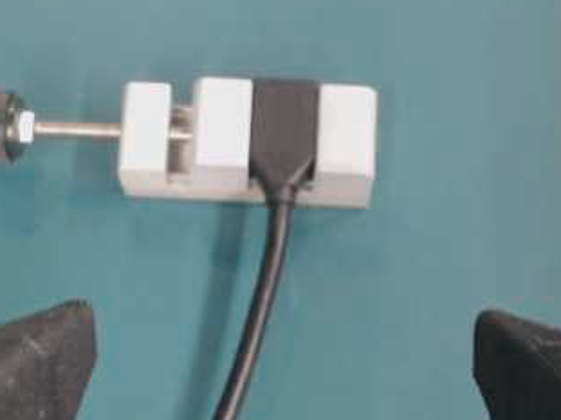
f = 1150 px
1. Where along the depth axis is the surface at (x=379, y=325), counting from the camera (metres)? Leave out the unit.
0.283
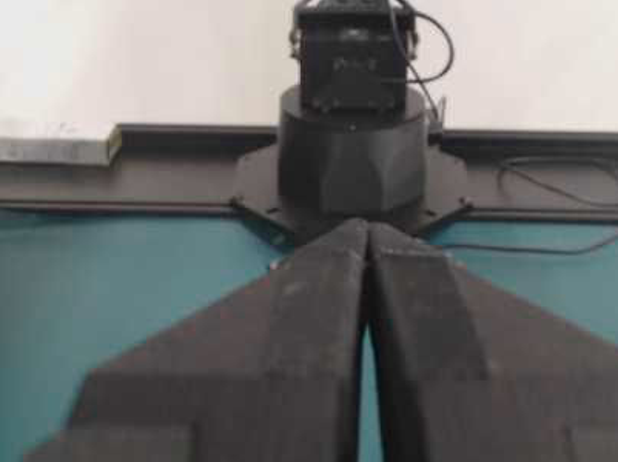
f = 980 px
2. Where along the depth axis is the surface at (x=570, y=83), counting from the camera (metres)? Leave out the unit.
1.139
